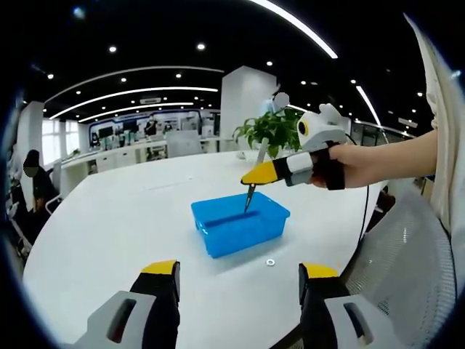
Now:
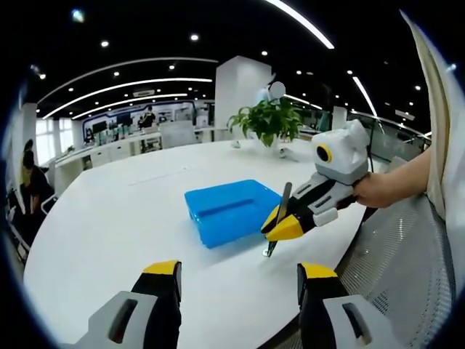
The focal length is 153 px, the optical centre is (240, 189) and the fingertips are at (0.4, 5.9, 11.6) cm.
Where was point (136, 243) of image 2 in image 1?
[141, 250]
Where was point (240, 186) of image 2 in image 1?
[245, 198]
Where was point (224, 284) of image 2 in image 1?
[229, 293]
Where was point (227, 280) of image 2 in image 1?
[231, 289]
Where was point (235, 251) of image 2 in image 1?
[240, 262]
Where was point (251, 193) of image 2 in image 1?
[257, 205]
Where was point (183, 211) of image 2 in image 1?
[189, 221]
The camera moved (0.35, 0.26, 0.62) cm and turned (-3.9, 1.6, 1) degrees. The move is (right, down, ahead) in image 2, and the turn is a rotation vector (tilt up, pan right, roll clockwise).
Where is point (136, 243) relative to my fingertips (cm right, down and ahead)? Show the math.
Same point in image 1: (141, 250)
Lens distortion: too large to triangulate
Depth by eye ≈ 22.5 cm
Right of the camera ≈ -19.4 cm
Down from the camera ≈ 10.0 cm
From the fingertips = (right, down, depth) - fingertips = (-19.4, 10.0, 22.5) - (0.4, 5.9, 11.6) = (-19.8, 4.1, 10.9) cm
Between the fingers? no
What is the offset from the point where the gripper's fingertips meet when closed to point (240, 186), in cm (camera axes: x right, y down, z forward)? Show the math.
Same point in image 1: (245, 198)
Lens distortion: small
Corrected for the turn = (245, 198) rotated by (3.9, -1.6, -1) degrees = (241, 188)
Parallax in y = 188 - 186 = 2 px, too small to triangulate
Depth by eye ≈ 35.2 cm
Right of the camera ≈ -0.2 cm
Down from the camera ≈ -0.7 cm
From the fingertips = (right, down, depth) - fingertips = (-0.2, -0.7, 35.2) - (0.4, 5.9, 11.6) = (-0.6, -6.6, 23.6) cm
Between the fingers? no
